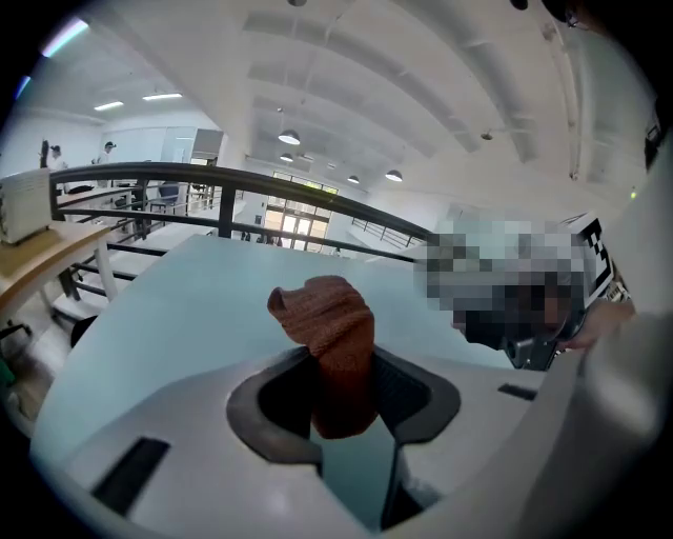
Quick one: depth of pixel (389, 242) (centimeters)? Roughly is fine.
Maybe 548 centimeters.
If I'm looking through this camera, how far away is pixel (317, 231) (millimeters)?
Its depth is about 6666 millimeters.
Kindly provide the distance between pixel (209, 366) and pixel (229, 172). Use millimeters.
Somewhere around 682 millimeters.
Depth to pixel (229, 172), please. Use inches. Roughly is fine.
20 inches from the camera.
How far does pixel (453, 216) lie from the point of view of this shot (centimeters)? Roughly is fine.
422 centimeters.
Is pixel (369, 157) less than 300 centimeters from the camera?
No.
